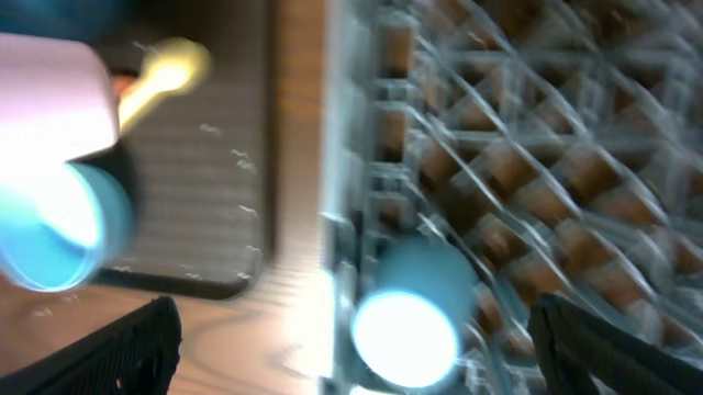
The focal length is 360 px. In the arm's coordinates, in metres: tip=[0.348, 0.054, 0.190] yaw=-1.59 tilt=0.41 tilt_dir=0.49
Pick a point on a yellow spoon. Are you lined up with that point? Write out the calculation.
Yellow spoon: at (177, 64)
Where the gripper would land: (400, 222)
Error right in the image ≈ -0.190 m
Error up in the image ≈ 0.132 m
Image right, in the arm's axes = (cos(yaw), sin(yaw)) = (cos(-1.59), sin(-1.59)) = (-0.019, -1.000)
Image up, in the arm's axes = (-sin(yaw), cos(yaw)) = (1.000, -0.019)
Move = error right * image right + error up * image up = -0.190 * (-0.019, -1.000) + 0.132 * (1.000, -0.019) = (0.136, 0.187) m
Goal = tip + move = (0.348, 0.054) + (0.136, 0.187) = (0.484, 0.241) m
Length of the move = sqrt(0.136^2 + 0.187^2) = 0.231 m
Lined up (within 0.02 m)? 0.231 >= 0.02, so no
